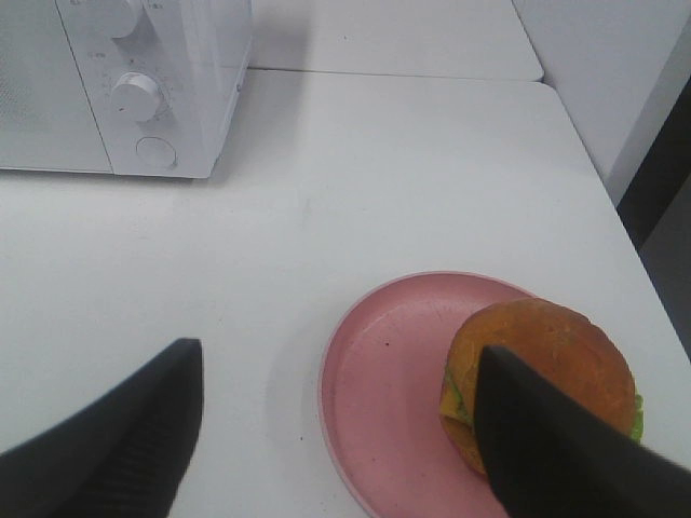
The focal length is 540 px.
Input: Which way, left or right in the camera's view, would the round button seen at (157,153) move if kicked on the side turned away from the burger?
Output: Right
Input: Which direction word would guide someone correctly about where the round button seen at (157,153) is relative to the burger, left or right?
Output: Left
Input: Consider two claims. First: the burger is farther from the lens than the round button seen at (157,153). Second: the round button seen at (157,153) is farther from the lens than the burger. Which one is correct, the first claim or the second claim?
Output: The second claim
